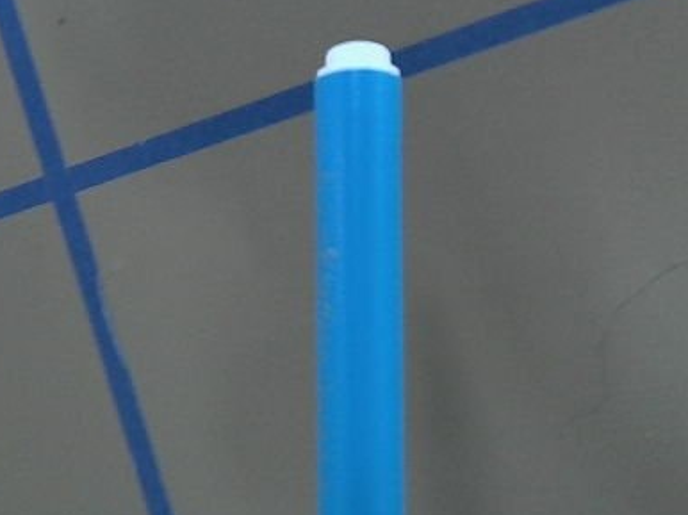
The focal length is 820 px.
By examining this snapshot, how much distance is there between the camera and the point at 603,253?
0.948ft

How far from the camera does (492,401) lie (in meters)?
0.303

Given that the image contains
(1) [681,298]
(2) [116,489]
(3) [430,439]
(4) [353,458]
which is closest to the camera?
(4) [353,458]

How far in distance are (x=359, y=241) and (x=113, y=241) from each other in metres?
0.195

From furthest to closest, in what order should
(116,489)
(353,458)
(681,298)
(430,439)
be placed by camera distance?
(116,489) > (430,439) > (681,298) > (353,458)

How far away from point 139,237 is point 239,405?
7.5 cm

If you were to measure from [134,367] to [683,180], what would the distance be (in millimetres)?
210

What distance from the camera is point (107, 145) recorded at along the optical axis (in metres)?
0.306

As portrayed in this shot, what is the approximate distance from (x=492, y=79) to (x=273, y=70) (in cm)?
7.7

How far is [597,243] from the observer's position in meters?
0.289

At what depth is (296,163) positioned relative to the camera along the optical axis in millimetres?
297

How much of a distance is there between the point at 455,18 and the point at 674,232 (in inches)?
4.07

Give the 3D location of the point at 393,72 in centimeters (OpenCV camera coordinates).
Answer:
(0.9, -3.3, 14.4)

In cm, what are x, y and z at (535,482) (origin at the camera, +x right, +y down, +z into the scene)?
(6.8, 8.0, 30.6)

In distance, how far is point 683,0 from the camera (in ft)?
0.890

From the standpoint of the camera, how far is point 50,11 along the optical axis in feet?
0.984

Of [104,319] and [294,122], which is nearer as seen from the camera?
[294,122]

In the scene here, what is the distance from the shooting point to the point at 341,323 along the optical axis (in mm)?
141

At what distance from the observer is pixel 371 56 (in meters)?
0.141

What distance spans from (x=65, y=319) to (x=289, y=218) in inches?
3.94

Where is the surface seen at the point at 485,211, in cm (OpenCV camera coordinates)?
(4.9, -1.6, 29.1)

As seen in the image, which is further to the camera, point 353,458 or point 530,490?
point 530,490

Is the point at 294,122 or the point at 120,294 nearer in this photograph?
the point at 294,122
